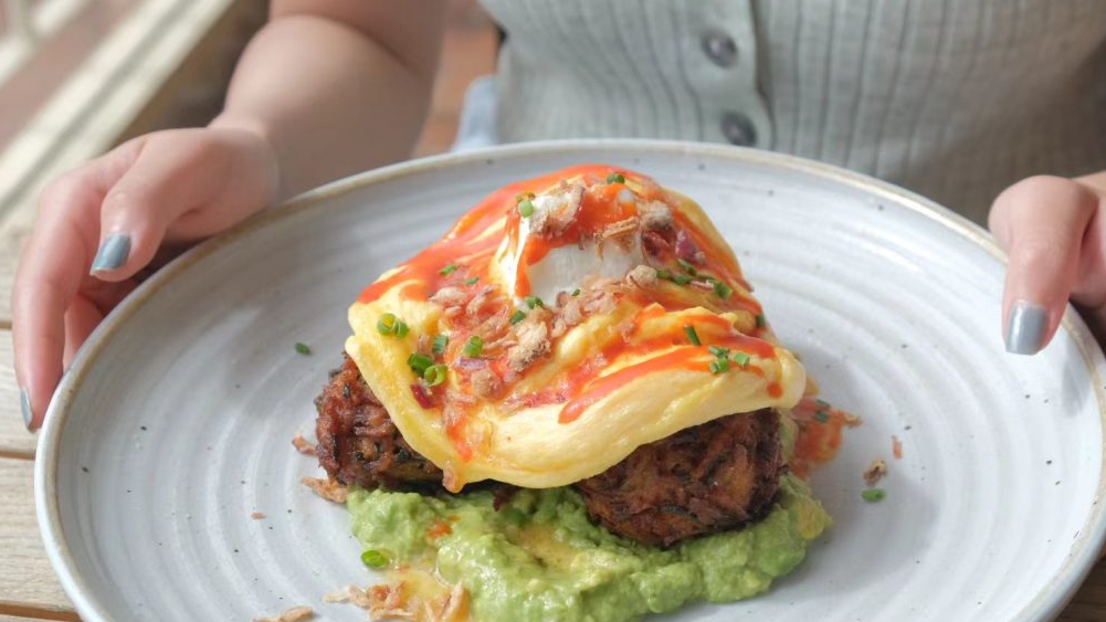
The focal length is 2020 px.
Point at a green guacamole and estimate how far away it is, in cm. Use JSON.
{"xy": [577, 558], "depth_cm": 51.9}
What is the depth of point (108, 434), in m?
0.546
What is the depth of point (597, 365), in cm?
51.2
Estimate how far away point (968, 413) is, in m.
0.557
